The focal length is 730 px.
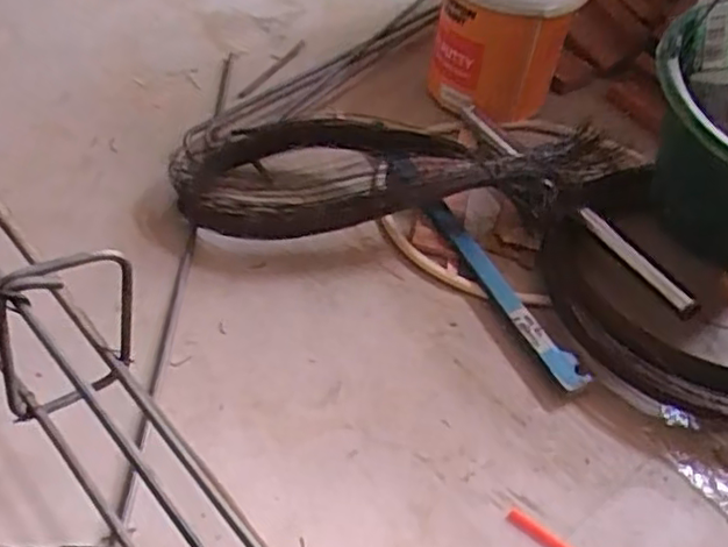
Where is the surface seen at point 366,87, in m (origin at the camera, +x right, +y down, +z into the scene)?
(0.004, -0.226, 0.889)

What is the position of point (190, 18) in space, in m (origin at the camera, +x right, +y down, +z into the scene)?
(-0.224, -0.328, 0.941)

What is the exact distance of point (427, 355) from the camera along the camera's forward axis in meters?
0.670

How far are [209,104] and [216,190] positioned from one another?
7.86 inches

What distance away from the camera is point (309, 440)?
60.6 cm

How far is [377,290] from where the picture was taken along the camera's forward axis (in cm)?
71.6

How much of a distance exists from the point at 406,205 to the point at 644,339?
25.1cm

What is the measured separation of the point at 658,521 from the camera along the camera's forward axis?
1.906 ft

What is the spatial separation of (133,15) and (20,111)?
0.731 feet

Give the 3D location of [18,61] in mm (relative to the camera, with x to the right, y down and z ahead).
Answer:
(-453, -278, 958)

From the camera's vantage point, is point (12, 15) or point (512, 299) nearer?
point (512, 299)

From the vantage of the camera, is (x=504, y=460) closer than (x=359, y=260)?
Yes

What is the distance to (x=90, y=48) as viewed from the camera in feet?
3.222

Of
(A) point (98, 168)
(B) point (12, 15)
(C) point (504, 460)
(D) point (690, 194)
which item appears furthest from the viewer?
(B) point (12, 15)

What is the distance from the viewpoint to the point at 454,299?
708 millimetres

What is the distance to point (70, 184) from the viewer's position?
2.603 ft

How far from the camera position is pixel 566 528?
0.574 metres

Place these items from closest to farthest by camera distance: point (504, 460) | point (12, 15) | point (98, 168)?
point (504, 460), point (98, 168), point (12, 15)

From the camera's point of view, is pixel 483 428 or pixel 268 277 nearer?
pixel 483 428

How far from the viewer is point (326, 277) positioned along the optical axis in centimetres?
71.6

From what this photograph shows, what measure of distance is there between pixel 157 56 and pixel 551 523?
0.750 m

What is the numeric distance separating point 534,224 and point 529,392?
184 mm

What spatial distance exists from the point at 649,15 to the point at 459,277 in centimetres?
39.9
